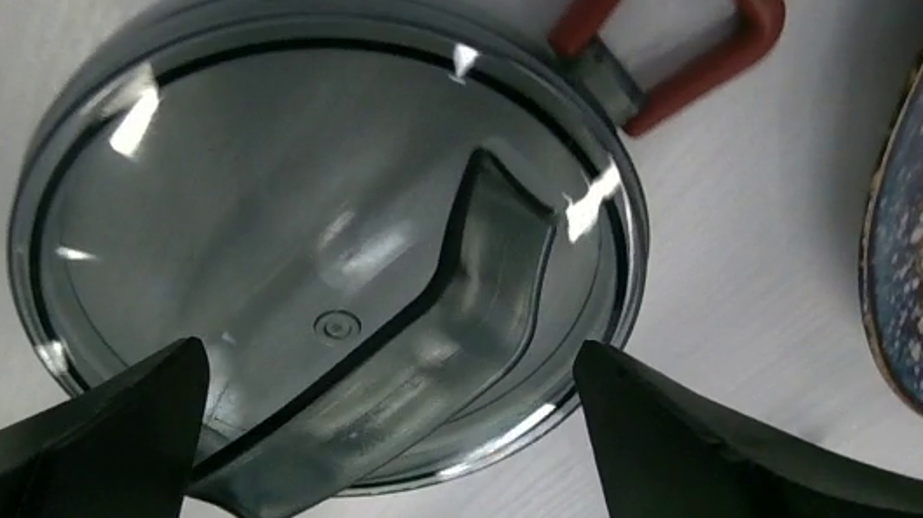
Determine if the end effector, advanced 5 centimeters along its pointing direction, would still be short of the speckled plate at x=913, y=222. no
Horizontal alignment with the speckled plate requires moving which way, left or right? right
